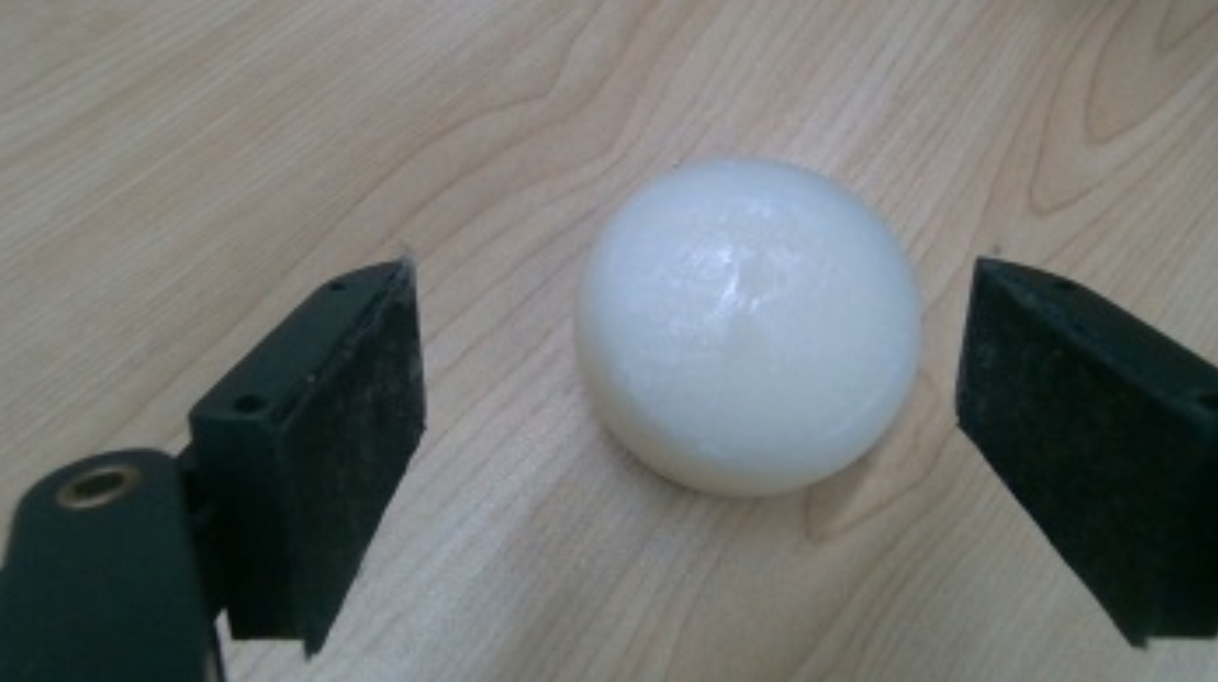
Prompt: Do you know how wide the white ball is (millimetres)? No need to be exact. Answer in a sentence.
Response: The true width of the white ball is 63 millimeters.

Prompt: Camera distance of the white ball (millimetres)? No need to be exact. Answer in a sentence.
Response: The depth at the white ball is 136 millimeters.

